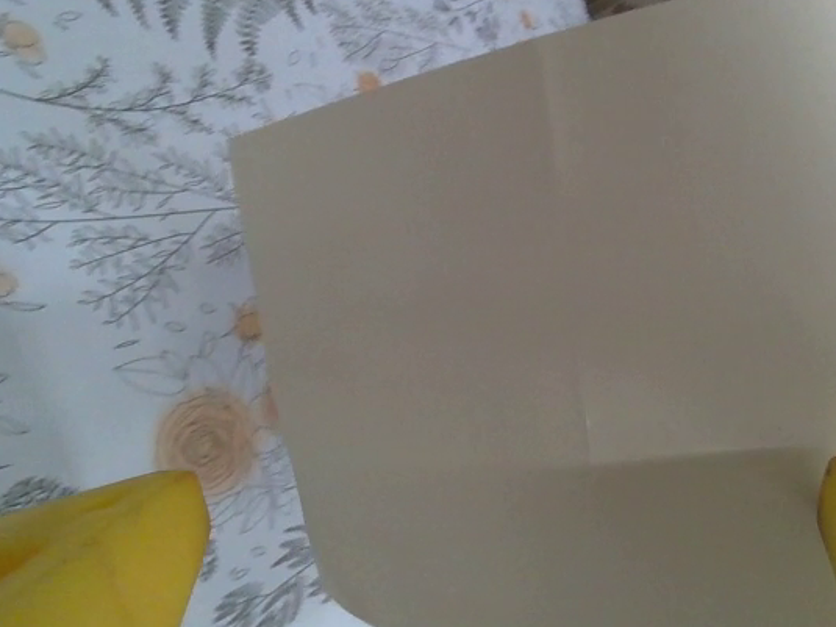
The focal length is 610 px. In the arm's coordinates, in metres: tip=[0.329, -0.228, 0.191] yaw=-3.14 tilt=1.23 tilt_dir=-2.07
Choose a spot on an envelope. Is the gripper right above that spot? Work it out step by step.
Envelope: at (593, 279)
Going straight down, the gripper lands at: (53, 560)
Gap right in the picture ≈ 0.005 m
Gap up in the picture ≈ 0.036 m
Picture right, in the arm's axes = (cos(yaw), sin(yaw)) = (cos(-3.14), sin(-3.14)) = (-1.000, -0.002)
Picture up, in the arm's axes = (-sin(yaw), cos(yaw)) = (0.002, -1.000)
Move = gap right × picture right + gap up × picture up = 0.005 × (-1.000, -0.002) + 0.036 × (0.002, -1.000) = (-0.005, -0.036) m
New position = tip + move = (0.329, -0.228) + (-0.005, -0.036) = (0.324, -0.264) m
Distance to move = √((-0.005)² + (-0.036)²) = 0.036 m
Lined up (within 0.02 m)? 0.036 ≥ 0.02, so no
